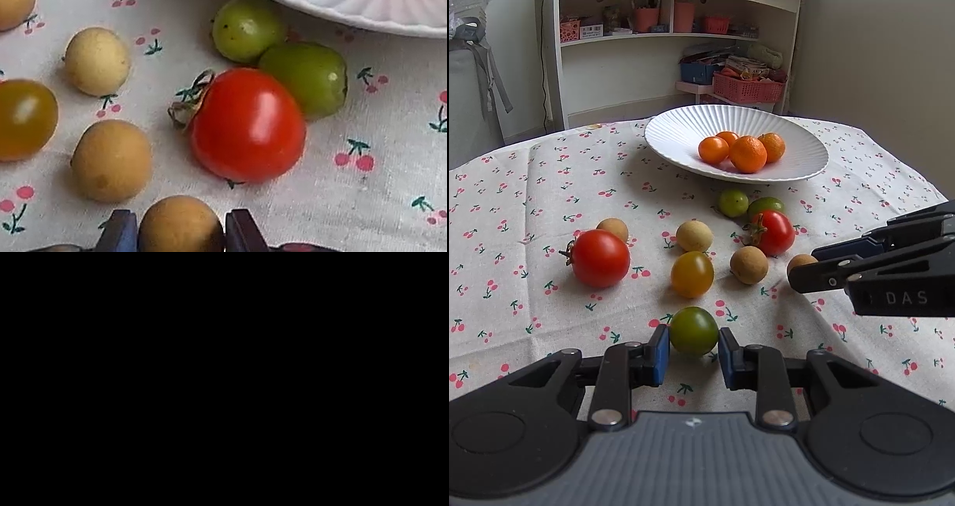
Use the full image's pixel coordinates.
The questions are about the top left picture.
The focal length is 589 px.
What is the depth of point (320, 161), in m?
0.20
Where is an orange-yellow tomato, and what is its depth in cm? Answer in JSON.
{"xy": [14, 118], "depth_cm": 19.7}
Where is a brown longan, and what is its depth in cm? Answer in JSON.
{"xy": [181, 237], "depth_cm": 13.8}
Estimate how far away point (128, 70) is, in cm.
22.1
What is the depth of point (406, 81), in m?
0.21
